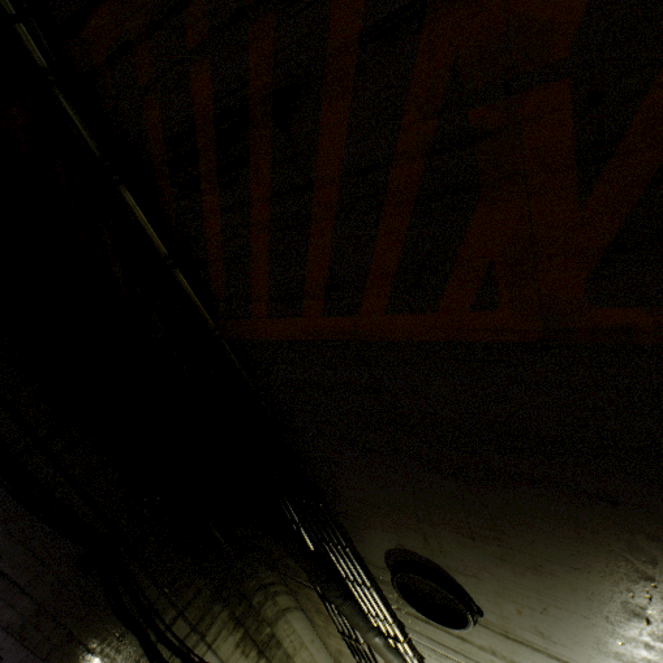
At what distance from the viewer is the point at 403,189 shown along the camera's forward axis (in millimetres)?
1900

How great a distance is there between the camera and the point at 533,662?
333 cm

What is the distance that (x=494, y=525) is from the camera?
8.91 ft

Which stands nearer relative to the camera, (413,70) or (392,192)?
(413,70)

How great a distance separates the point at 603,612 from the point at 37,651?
5.04m

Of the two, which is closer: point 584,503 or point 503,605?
point 584,503

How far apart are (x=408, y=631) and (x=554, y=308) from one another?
4361mm

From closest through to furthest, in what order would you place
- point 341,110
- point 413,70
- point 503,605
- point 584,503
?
point 413,70, point 341,110, point 584,503, point 503,605

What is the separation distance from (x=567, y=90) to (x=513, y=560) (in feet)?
9.27

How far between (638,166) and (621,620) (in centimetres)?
277

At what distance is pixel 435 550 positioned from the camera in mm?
3281

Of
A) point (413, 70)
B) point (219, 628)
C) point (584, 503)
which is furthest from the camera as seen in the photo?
point (219, 628)

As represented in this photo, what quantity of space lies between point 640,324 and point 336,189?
4.78ft

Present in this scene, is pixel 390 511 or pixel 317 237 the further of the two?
pixel 390 511

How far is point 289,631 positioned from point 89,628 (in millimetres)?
3334

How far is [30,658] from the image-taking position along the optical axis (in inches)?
157

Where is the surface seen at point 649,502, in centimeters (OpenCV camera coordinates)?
(159, 85, 197)

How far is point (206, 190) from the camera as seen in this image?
8.66ft

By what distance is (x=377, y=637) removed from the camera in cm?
449

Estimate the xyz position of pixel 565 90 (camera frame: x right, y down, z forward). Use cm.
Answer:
(78, -80, 140)

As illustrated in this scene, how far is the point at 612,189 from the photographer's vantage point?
1.45 m

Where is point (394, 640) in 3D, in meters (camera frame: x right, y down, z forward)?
(0.70, 3.40, 4.38)

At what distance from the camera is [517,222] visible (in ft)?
5.53
